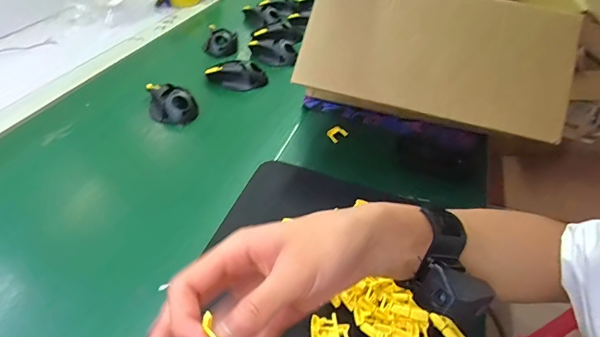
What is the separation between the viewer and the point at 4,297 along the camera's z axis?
1.337 ft

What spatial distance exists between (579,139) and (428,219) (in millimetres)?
1833

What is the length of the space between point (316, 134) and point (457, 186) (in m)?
0.230

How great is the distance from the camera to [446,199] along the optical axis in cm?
54.1

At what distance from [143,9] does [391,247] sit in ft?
3.204

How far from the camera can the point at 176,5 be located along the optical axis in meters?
1.019

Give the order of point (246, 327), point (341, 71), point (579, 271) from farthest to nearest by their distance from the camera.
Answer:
point (341, 71), point (579, 271), point (246, 327)

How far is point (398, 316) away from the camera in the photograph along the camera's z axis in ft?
1.259

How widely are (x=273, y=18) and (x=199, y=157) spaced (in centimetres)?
44.8

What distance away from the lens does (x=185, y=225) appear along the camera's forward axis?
0.693m

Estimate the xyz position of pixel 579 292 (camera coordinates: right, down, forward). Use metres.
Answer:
(0.244, 0.108, 0.336)

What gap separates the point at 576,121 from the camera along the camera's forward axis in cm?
163.9

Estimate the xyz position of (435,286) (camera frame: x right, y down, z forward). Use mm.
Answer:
(97, 85, 280)

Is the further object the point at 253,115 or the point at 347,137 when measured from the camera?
the point at 253,115

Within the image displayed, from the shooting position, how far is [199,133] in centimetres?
66.5

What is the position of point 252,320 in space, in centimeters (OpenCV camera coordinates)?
(-2.8, 8.8, 22.7)

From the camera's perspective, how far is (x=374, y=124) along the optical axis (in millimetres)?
645

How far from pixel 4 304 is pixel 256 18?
76.3cm

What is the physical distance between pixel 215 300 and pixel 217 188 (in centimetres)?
41.1

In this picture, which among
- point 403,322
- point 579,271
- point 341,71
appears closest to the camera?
point 579,271

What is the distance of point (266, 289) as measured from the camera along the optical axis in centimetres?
23.3

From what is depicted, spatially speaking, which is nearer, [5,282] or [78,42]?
[5,282]

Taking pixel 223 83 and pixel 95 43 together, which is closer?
pixel 223 83
